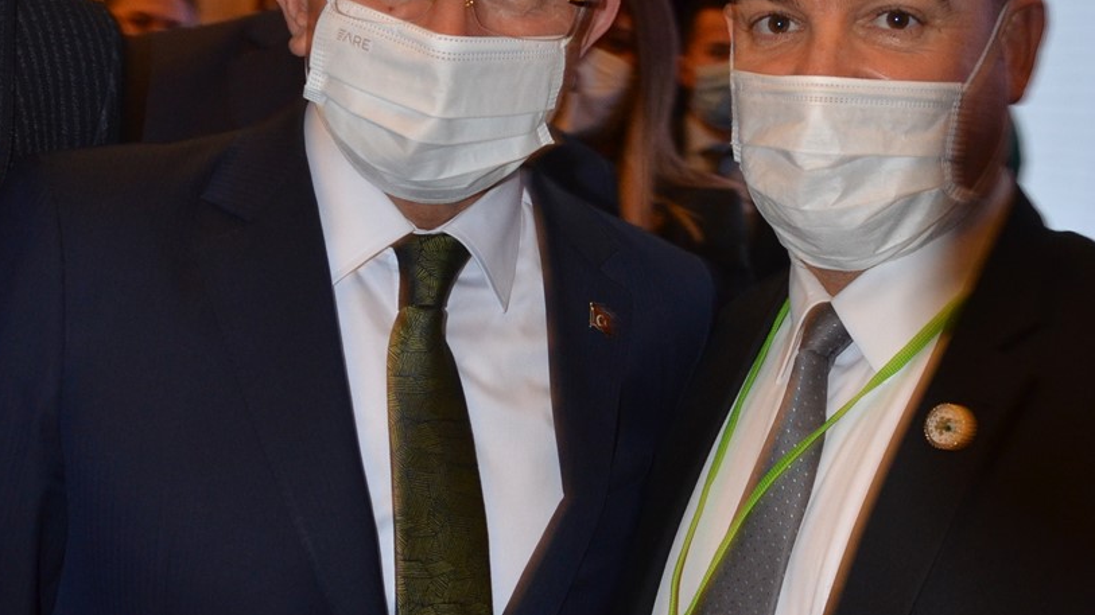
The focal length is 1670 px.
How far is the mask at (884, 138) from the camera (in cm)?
91.5
